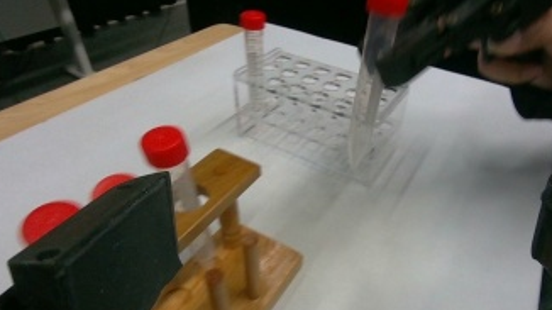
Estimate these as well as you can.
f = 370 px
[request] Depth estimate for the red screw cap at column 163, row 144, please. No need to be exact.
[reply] 17 cm
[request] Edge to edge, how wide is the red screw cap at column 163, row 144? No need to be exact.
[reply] 2 cm
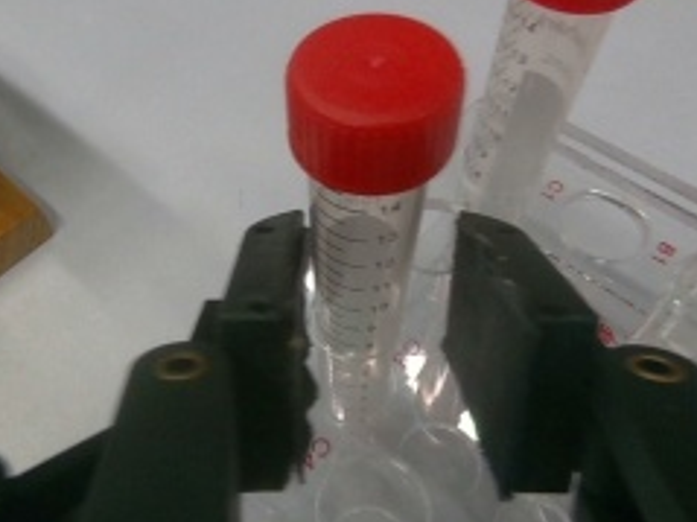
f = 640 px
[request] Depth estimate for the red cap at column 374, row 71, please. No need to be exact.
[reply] 6 cm
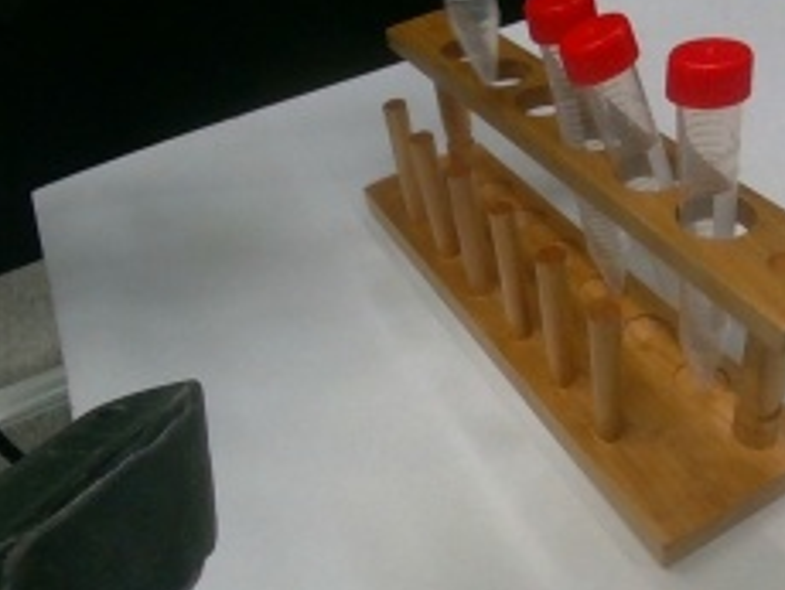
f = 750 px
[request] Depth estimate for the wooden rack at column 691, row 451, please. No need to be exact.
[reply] 24 cm
